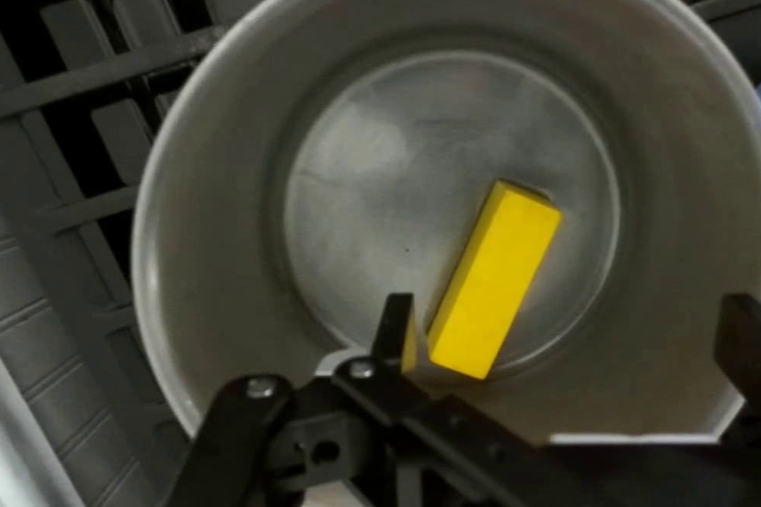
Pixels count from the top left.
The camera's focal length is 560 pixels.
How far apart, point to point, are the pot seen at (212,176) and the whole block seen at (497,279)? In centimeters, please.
11.4cm
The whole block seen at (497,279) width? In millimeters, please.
32mm
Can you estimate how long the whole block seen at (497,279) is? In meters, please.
0.084m
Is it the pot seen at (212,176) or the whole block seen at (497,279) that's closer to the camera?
the pot
